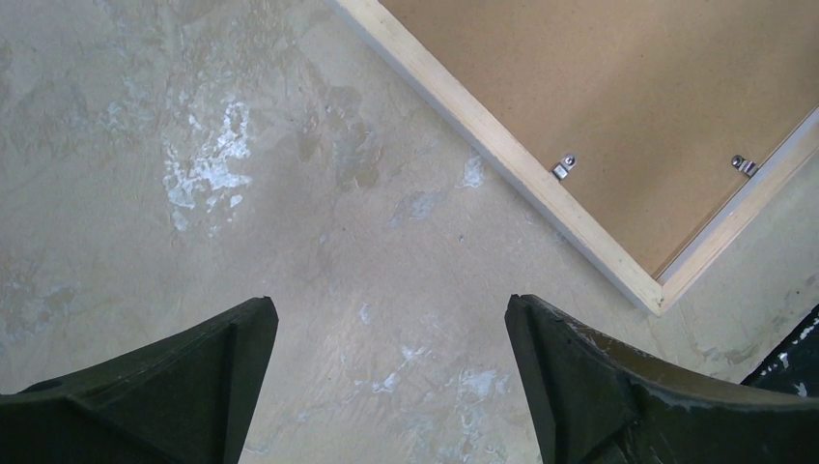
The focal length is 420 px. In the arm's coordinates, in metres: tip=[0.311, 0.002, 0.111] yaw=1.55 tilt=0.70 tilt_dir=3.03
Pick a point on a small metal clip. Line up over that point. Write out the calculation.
Small metal clip: pixel (746, 166)
Where the gripper would land: (388, 256)
Offset right in the picture ~ 0.221 m
Offset up in the picture ~ 0.055 m
Picture right, in the arm's axes = (cos(yaw), sin(yaw)) = (cos(1.55), sin(1.55)) = (0.021, 1.000)
Picture up, in the arm's axes = (-sin(yaw), cos(yaw)) = (-1.000, 0.021)
Move = offset right * picture right + offset up * picture up = 0.221 * (0.021, 1.000) + 0.055 * (-1.000, 0.021) = (-0.050, 0.222) m
Target = tip + move = (0.311, 0.002) + (-0.050, 0.222) = (0.261, 0.224) m
Length of the move = sqrt((-0.050)**2 + 0.222**2) = 0.228 m
Lined up before the move (within 0.02 m)? 0.228 >= 0.02, so no
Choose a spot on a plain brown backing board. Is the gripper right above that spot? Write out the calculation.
Plain brown backing board: pixel (652, 86)
Where the gripper would land: (388, 256)
Offset right in the picture ~ 0.154 m
Offset up in the picture ~ 0.100 m
Picture right, in the arm's axes = (cos(yaw), sin(yaw)) = (cos(1.55), sin(1.55)) = (0.021, 1.000)
Picture up, in the arm's axes = (-sin(yaw), cos(yaw)) = (-1.000, 0.021)
Move = offset right * picture right + offset up * picture up = 0.154 * (0.021, 1.000) + 0.100 * (-1.000, 0.021) = (-0.097, 0.156) m
Target = tip + move = (0.311, 0.002) + (-0.097, 0.156) = (0.214, 0.158) m
Length of the move = sqrt((-0.097)**2 + 0.156**2) = 0.184 m
Lined up (within 0.02 m)? 0.184 >= 0.02, so no
